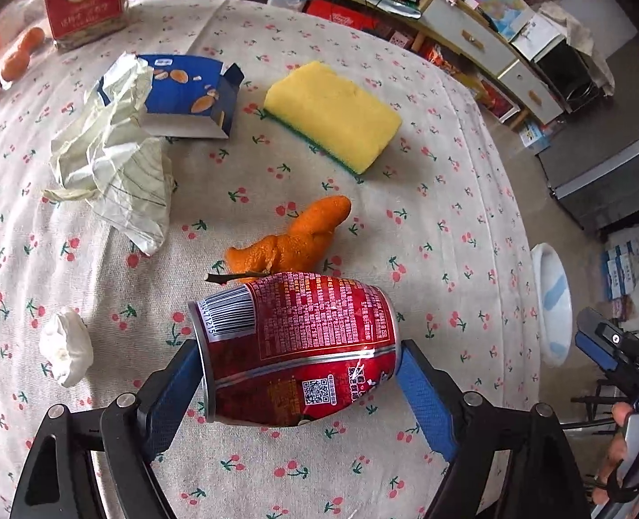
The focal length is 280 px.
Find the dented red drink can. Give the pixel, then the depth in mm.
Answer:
(298, 348), 98 mm

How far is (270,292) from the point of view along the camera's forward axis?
102 millimetres

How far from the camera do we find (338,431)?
0.437 feet

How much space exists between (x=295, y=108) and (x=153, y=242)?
0.397 feet

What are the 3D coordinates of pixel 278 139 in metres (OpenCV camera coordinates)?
(-0.027, -0.082, 0.174)

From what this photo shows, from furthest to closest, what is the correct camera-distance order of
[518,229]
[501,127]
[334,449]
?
[501,127], [518,229], [334,449]

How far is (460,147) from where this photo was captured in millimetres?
258

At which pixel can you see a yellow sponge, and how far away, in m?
[332, 113], 0.160 m

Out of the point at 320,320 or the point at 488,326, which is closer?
the point at 320,320

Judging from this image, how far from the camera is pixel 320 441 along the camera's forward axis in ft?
0.420

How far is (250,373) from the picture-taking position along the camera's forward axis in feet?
0.294

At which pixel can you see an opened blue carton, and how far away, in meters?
(184, 97), 0.131 meters

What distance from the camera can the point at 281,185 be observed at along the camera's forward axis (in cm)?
16.5

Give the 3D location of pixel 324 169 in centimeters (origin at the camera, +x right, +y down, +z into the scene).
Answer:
(0.4, -6.1, 18.0)

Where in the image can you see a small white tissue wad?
(66, 345)

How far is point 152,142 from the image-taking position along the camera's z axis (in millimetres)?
90

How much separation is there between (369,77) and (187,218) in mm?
230

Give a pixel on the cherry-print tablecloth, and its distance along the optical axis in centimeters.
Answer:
(444, 218), 21.1 centimeters

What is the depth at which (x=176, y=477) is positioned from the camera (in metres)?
0.094

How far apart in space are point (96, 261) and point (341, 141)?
160 mm

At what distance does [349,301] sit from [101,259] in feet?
0.413
